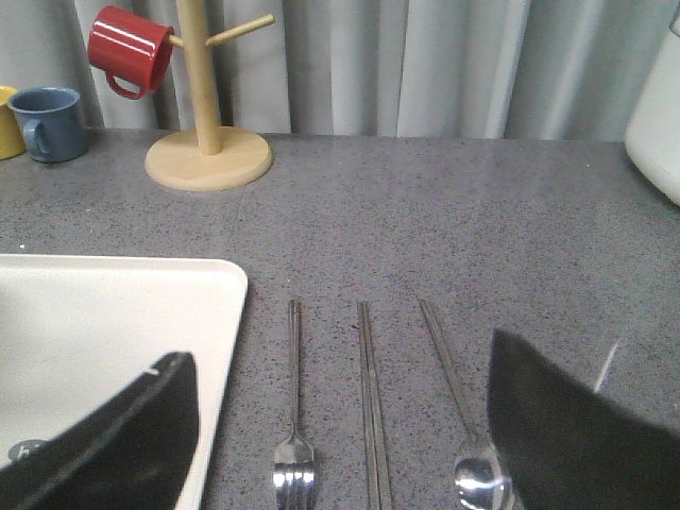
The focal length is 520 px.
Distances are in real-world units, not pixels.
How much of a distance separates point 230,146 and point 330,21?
19.4 centimetres

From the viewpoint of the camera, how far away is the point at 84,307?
43.4cm

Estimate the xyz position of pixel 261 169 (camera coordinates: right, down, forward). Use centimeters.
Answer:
(-8.9, -8.7, 62.0)

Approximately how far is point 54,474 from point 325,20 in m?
0.653

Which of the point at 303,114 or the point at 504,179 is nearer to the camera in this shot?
the point at 504,179

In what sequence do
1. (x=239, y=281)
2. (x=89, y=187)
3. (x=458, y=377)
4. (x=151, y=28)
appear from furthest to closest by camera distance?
(x=89, y=187), (x=151, y=28), (x=239, y=281), (x=458, y=377)

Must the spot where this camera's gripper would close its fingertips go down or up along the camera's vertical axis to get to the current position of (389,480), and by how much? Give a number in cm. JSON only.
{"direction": "down", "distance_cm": 11.5}

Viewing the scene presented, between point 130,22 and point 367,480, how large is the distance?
19.09 inches

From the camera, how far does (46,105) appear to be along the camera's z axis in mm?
632

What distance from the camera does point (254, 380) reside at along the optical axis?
0.382 metres

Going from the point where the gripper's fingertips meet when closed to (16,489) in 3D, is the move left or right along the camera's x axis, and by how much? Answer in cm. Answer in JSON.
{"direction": "left", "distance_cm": 4.3}

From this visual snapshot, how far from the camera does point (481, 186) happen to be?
61.3cm

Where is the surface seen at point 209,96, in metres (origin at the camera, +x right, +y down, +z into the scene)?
(-0.143, -0.166, 0.593)

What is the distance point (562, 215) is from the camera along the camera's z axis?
567mm

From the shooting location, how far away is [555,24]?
25.39 inches

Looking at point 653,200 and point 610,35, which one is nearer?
point 653,200

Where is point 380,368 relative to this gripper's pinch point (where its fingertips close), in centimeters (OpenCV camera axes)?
(3.0, 6.2, 27.7)

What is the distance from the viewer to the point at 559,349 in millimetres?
414

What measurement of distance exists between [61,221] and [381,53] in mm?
421

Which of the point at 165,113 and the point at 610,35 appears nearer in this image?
the point at 610,35

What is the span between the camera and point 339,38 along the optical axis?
0.644 m

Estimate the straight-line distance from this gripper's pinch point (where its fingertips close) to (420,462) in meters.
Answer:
0.249

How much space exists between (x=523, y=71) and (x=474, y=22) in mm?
93

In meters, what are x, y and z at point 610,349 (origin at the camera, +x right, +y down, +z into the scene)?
(0.215, 0.084, 0.415)

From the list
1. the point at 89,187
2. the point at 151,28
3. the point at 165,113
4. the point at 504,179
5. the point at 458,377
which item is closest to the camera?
the point at 458,377

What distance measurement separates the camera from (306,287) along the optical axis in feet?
1.524

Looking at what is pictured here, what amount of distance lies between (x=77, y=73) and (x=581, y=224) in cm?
64.0
